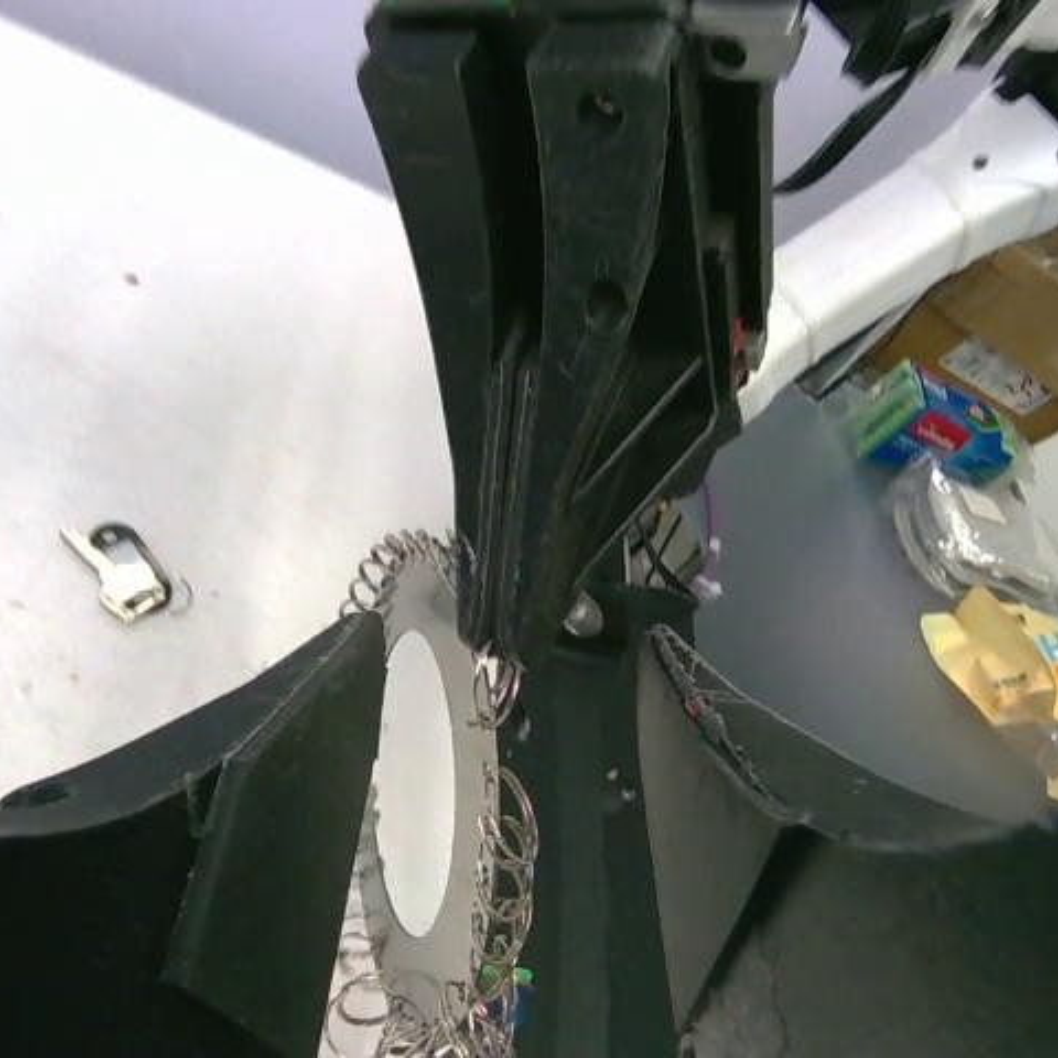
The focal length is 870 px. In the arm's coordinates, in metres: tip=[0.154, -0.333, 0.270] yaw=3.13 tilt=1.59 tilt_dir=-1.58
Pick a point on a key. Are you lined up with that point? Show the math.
Key: at (131, 585)
Where the gripper would land if lowered straight down: (219, 971)
Error right in the image ≈ -0.077 m
Error up in the image ≈ 0.147 m
Image right, in the arm's axes = (cos(yaw), sin(yaw)) = (cos(3.13), sin(3.13)) = (-1.000, 0.012)
Image up, in the arm's axes = (-sin(yaw), cos(yaw)) = (-0.012, -1.000)
Move = error right · image right + error up · image up = -0.077 · (-1.000, 0.012) + 0.147 · (-0.012, -1.000) = (0.075, -0.148) m
Target = tip + move = (0.154, -0.333) + (0.075, -0.148) = (0.229, -0.481) m
Length of the move = √(0.075² + (-0.148)²) = 0.166 m
Lined up (within 0.02 m)? 0.166 ≥ 0.02, so no
